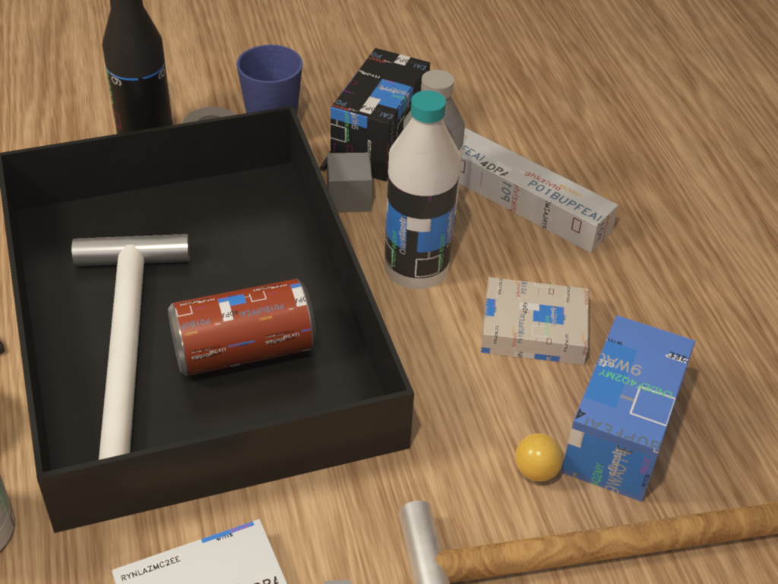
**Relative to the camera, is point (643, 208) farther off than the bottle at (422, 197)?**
Yep.

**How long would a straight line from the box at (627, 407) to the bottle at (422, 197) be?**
~26 centimeters.

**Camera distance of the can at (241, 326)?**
~100 centimeters.

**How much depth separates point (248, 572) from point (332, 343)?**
~19 centimeters.

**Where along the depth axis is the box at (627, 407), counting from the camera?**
~94 centimeters.

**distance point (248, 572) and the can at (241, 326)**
~22 centimeters.

